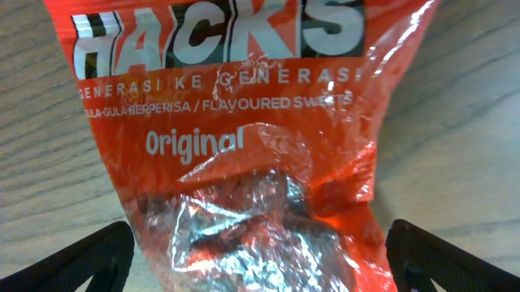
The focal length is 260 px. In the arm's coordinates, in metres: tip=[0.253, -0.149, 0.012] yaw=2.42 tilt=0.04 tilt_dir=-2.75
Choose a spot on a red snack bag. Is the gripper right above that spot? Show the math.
Red snack bag: pixel (237, 88)
Spot straight below the gripper: (256, 199)
Offset right in the image ≈ -0.006 m
Offset up in the image ≈ 0.055 m
Image right, in the arm's axes = (cos(yaw), sin(yaw)) = (cos(2.42), sin(2.42)) = (-0.751, 0.661)
Image up, in the arm's axes = (-sin(yaw), cos(yaw)) = (-0.661, -0.751)
Move = offset right × image right + offset up × image up = -0.006 × (-0.751, 0.661) + 0.055 × (-0.661, -0.751) = (-0.032, -0.045) m
New position = tip + move = (0.253, -0.149) + (-0.032, -0.045) = (0.221, -0.194) m
Length of the move = √((-0.032)² + (-0.045)²) = 0.055 m
Lined up (within 0.02 m)? 0.055 ≥ 0.02, so no
